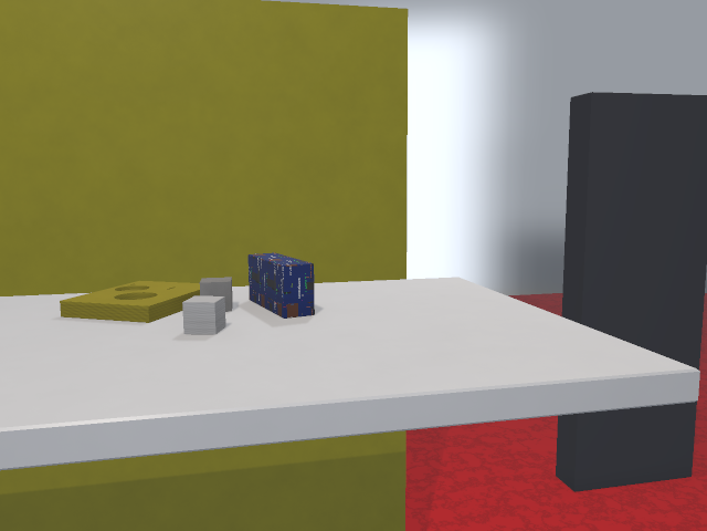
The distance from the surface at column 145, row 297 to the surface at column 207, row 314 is 189 mm.
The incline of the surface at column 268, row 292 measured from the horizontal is 90°.
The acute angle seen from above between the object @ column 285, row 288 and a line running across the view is 63°.
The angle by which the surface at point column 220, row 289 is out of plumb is 0°.
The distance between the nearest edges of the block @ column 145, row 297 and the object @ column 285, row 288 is 52 mm.
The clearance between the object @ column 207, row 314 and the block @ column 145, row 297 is 63 mm.
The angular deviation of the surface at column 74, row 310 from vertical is 0°.
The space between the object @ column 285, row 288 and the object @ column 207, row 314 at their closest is 73 mm.
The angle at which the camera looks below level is 8°.
